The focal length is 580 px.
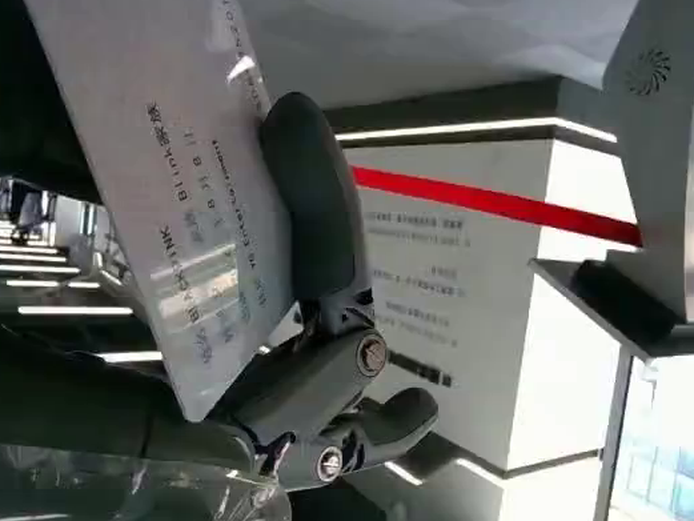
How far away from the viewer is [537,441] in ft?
11.030

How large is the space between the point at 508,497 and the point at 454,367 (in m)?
0.779

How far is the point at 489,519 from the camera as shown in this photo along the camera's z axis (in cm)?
325.2

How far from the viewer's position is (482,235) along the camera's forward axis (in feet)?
11.316

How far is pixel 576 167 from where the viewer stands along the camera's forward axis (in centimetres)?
325.2

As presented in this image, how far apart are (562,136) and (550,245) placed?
60.2 cm

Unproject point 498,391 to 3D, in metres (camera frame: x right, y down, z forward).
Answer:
(0.857, 0.740, 3.287)

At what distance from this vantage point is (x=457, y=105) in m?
3.679

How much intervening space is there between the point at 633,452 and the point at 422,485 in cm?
146.2

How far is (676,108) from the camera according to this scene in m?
1.111

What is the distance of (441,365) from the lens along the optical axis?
3609mm

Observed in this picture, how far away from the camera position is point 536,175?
320.0cm

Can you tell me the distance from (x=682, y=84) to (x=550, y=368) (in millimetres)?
2517

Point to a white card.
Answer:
[165, 188]

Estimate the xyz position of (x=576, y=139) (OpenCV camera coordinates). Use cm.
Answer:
(126.7, -67.4, 321.6)

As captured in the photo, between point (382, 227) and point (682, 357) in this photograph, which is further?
point (382, 227)

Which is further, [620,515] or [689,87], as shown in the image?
[620,515]

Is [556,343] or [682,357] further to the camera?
[556,343]
